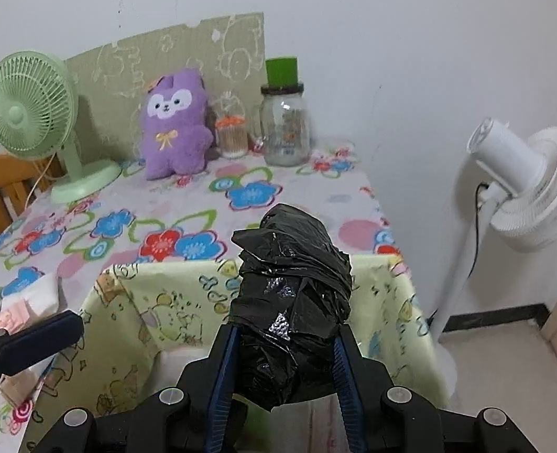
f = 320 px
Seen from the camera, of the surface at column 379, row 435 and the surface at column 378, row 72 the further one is the surface at column 378, row 72.
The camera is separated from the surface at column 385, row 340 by 7 inches.
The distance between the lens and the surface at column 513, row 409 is 29 inches.
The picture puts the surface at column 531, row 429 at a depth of 25 inches.
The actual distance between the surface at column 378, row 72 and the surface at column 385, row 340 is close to 23 inches.
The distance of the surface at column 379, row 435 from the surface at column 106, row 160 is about 30 inches.
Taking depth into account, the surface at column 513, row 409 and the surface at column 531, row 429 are 4 inches apart.
